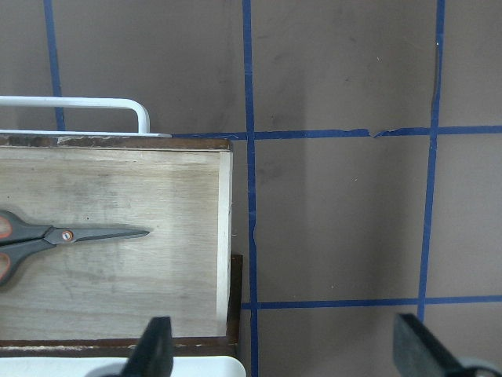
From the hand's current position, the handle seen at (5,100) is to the left.
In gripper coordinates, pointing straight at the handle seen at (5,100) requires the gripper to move up.
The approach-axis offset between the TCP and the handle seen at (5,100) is 16.4cm.
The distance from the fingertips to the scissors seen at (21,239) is 30.0cm.
